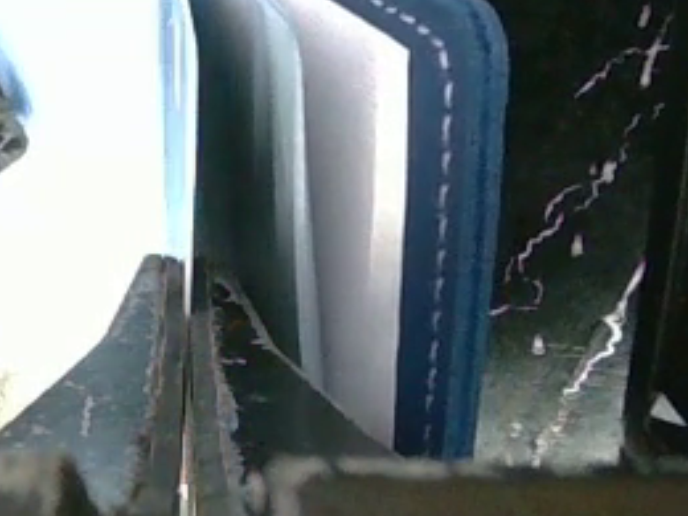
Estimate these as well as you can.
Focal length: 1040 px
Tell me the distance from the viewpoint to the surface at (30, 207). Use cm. 18.3 centimetres
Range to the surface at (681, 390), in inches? 5.7 inches
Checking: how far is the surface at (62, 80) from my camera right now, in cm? 16.8 centimetres
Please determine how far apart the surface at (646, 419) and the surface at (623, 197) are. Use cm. 3.2 centimetres
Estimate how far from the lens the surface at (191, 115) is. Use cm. 14.9 centimetres
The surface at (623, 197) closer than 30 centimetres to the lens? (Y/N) Y
